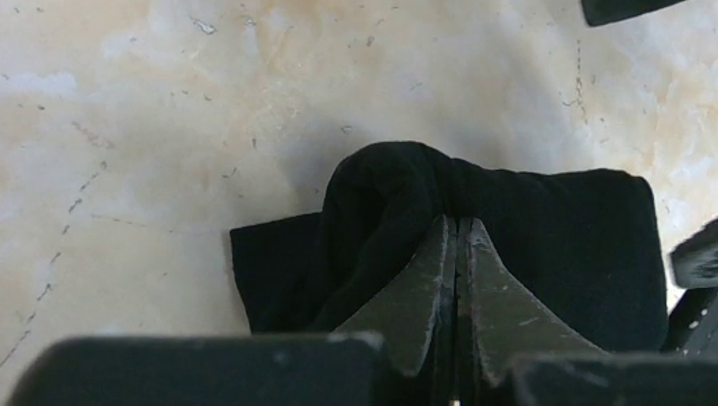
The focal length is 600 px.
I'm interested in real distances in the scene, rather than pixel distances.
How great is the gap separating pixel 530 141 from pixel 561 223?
57mm

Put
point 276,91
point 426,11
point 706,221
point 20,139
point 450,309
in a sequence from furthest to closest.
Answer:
point 706,221 → point 426,11 → point 276,91 → point 20,139 → point 450,309

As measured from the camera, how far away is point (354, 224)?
14.5 cm

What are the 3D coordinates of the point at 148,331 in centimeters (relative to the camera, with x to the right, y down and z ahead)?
(-4.9, 3.0, 15.4)

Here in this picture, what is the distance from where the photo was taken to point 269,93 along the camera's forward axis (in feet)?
0.552

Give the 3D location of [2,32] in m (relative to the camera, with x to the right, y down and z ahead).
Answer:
(-0.079, -0.039, 0.146)

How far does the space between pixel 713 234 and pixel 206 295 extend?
0.119 m

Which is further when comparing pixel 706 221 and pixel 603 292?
pixel 706 221

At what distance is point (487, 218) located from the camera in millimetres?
146

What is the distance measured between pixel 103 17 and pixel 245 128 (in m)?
0.042

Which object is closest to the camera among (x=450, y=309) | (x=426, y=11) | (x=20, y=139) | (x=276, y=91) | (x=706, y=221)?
(x=450, y=309)

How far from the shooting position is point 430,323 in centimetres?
8.5

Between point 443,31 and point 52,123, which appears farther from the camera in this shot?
point 443,31

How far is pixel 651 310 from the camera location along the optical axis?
0.158 metres

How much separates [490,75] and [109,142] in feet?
0.379

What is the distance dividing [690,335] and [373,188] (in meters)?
0.162

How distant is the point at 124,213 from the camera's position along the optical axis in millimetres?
153

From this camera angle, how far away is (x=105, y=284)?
151 millimetres

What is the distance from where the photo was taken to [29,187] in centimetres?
14.6

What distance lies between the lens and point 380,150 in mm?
144

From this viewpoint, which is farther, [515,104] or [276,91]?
[515,104]

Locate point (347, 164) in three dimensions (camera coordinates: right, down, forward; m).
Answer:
(-0.002, -0.009, 0.145)

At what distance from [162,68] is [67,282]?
0.055 m
